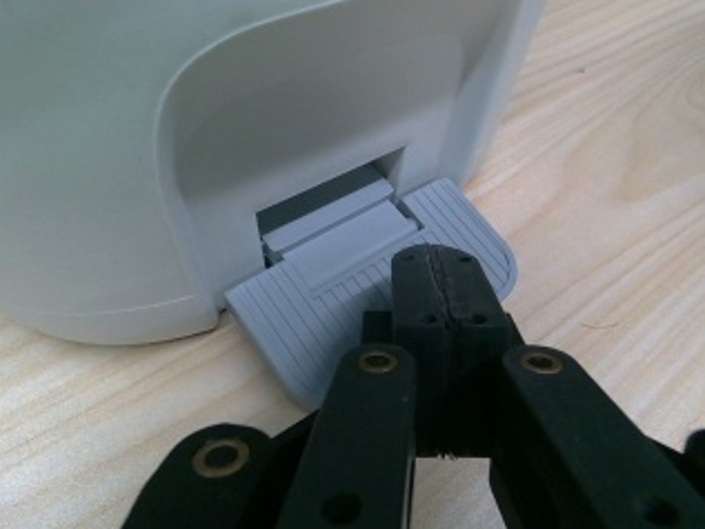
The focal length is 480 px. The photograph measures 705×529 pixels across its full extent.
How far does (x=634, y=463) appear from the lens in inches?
1.94

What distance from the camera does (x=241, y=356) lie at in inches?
4.69

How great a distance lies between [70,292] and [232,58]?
0.057 meters

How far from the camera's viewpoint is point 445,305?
0.082m

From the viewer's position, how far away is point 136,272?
9.2 cm

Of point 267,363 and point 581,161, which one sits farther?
point 581,161

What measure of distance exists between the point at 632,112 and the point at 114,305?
19.8cm

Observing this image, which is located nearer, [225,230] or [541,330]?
[225,230]

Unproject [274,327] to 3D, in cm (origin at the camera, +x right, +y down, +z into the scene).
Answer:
(-1.7, 1.4, 10.9)

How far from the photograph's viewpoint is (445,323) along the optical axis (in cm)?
7.8

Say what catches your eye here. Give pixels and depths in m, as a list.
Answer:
- pedal [363, 292]: 0.116 m

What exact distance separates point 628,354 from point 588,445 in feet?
0.273

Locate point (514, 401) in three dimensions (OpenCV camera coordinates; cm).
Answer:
(2.2, 1.9, 6.5)

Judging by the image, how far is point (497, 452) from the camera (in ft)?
0.244

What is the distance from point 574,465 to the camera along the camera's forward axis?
1.95 inches

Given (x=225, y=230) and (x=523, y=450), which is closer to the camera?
(x=523, y=450)

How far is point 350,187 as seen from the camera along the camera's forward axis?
0.127m

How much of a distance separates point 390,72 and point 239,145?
3.0 centimetres
